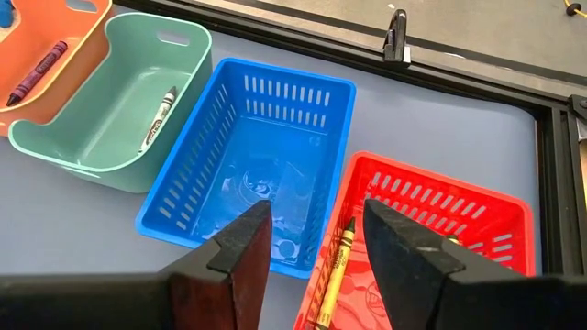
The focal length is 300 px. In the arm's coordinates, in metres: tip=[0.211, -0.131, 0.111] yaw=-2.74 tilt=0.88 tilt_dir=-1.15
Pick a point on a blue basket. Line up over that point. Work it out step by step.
Blue basket: pixel (258, 151)
Where the gripper would land: (315, 256)
Offset right in the image ≈ -0.044 m
Offset up in the image ≈ 0.103 m
Image right, in the arm's axes = (cos(yaw), sin(yaw)) = (cos(-2.74), sin(-2.74)) = (-0.920, -0.391)
Image up, in the arm's axes = (-sin(yaw), cos(yaw)) = (0.391, -0.920)
Move = offset right × image right + offset up × image up = -0.044 × (-0.920, -0.391) + 0.103 × (0.391, -0.920) = (0.081, -0.078) m
New position = tip + move = (0.211, -0.131) + (0.081, -0.078) = (0.292, -0.209) m
Length of the move = √(0.081² + (-0.078)²) = 0.112 m
Lined up to begin with (within 0.02 m)? 0.112 ≥ 0.02, so no
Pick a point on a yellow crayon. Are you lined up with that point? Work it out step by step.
Yellow crayon: pixel (328, 302)
Where the gripper would land: (315, 256)
Offset right in the image ≈ 0.010 m
Offset up in the image ≈ -0.020 m
Image right, in the arm's axes = (cos(yaw), sin(yaw)) = (cos(-2.74), sin(-2.74)) = (-0.920, -0.391)
Image up, in the arm's axes = (-sin(yaw), cos(yaw)) = (0.391, -0.920)
Move = offset right × image right + offset up × image up = 0.010 × (-0.920, -0.391) + (-0.020) × (0.391, -0.920) = (-0.017, 0.014) m
New position = tip + move = (0.211, -0.131) + (-0.017, 0.014) = (0.194, -0.117) m
Length of the move = √((-0.017)² + 0.014²) = 0.022 m
Lined up (within 0.02 m)? 0.022 ≥ 0.02, so no
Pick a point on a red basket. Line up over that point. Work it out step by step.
Red basket: pixel (459, 209)
Where the gripper would land: (315, 256)
Offset right in the image ≈ 0.101 m
Offset up in the image ≈ 0.035 m
Image right, in the arm's axes = (cos(yaw), sin(yaw)) = (cos(-2.74), sin(-2.74)) = (-0.920, -0.391)
Image up, in the arm's axes = (-sin(yaw), cos(yaw)) = (0.391, -0.920)
Move = offset right × image right + offset up × image up = 0.101 × (-0.920, -0.391) + 0.035 × (0.391, -0.920) = (-0.079, -0.072) m
New position = tip + move = (0.211, -0.131) + (-0.079, -0.072) = (0.132, -0.203) m
Length of the move = √((-0.079)² + (-0.072)²) = 0.107 m
Lined up to begin with (within 0.02 m)? 0.107 ≥ 0.02, so no
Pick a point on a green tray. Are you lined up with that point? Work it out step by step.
Green tray: pixel (88, 141)
Where the gripper would land: (315, 256)
Offset right in the image ≈ -0.191 m
Offset up in the image ≈ 0.106 m
Image right, in the arm's axes = (cos(yaw), sin(yaw)) = (cos(-2.74), sin(-2.74)) = (-0.920, -0.391)
Image up, in the arm's axes = (-sin(yaw), cos(yaw)) = (0.391, -0.920)
Move = offset right × image right + offset up × image up = -0.191 × (-0.920, -0.391) + 0.106 × (0.391, -0.920) = (0.217, -0.023) m
New position = tip + move = (0.211, -0.131) + (0.217, -0.023) = (0.428, -0.154) m
Length of the move = √(0.217² + (-0.023)²) = 0.218 m
Lined up (within 0.02 m)? 0.218 ≥ 0.02, so no
